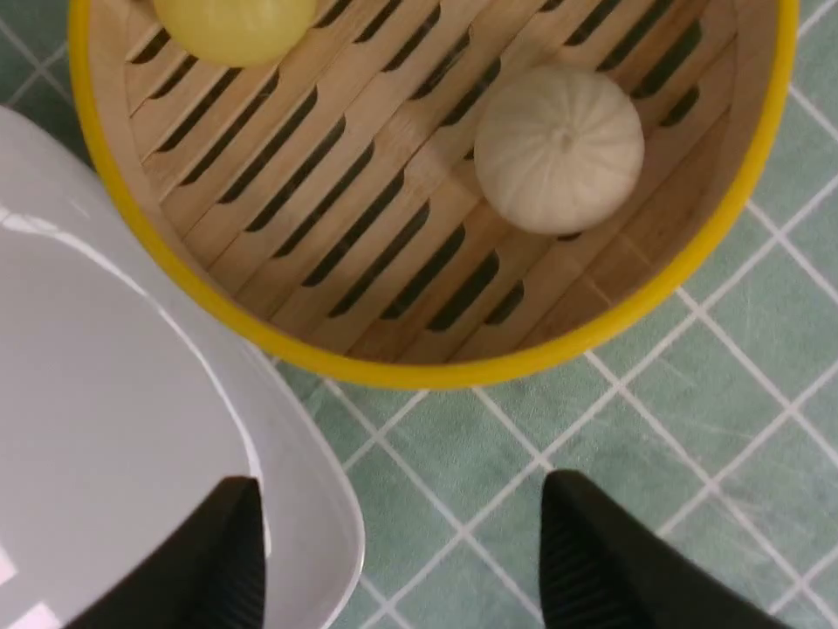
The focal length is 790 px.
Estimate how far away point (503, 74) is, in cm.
28.2
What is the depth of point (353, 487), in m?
0.31
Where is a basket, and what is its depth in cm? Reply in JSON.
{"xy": [284, 169], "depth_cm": 28.5}
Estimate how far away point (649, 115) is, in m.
0.28
